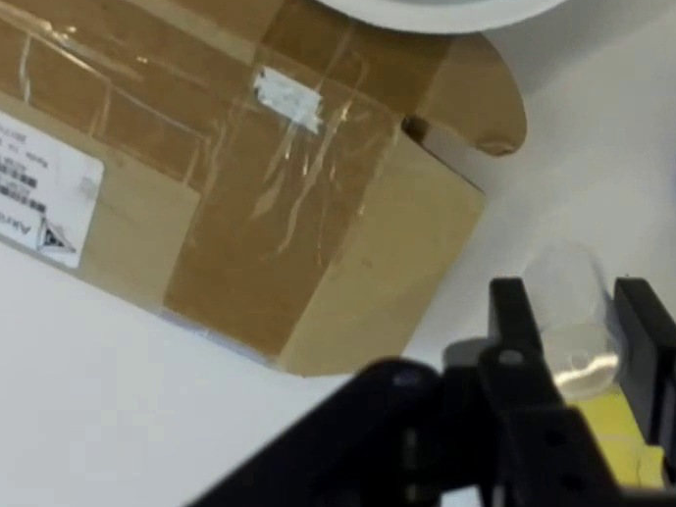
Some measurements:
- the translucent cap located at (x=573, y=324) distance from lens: 15.4 cm
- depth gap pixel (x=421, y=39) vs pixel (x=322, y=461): 13.2 cm
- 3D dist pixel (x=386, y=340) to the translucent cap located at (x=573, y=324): 13.3 cm
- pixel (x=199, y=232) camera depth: 26.4 cm
